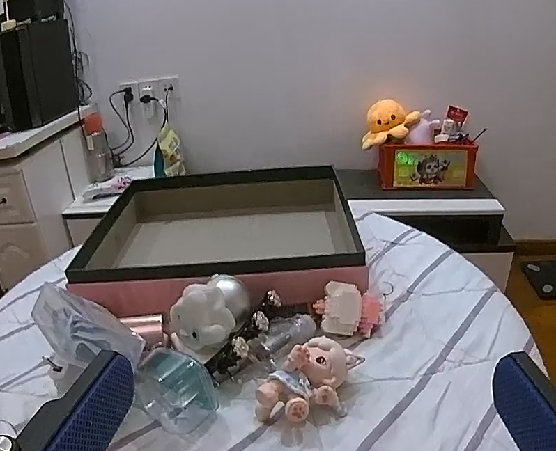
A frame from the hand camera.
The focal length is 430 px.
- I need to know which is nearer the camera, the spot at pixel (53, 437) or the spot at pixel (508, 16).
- the spot at pixel (53, 437)
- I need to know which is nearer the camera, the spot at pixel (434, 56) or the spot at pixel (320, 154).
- the spot at pixel (434, 56)
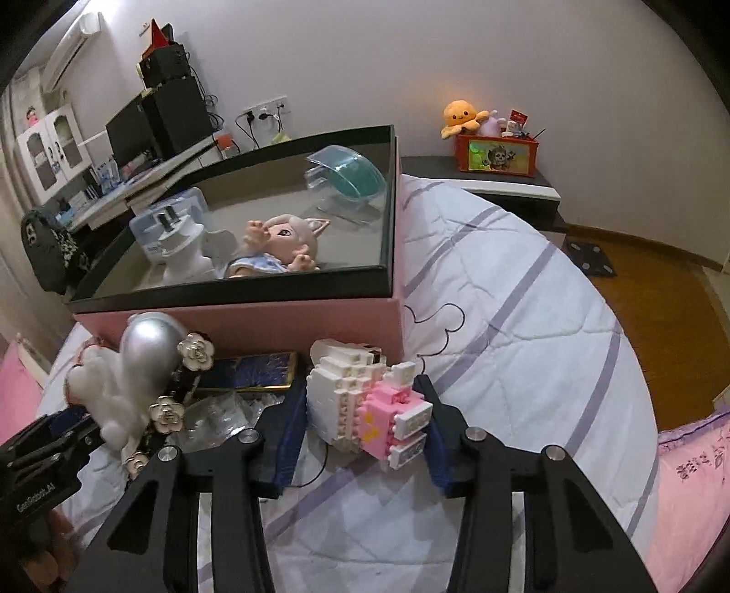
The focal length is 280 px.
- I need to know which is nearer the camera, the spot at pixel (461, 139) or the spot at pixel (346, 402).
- the spot at pixel (346, 402)
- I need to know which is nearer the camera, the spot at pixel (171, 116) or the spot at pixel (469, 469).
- the spot at pixel (469, 469)
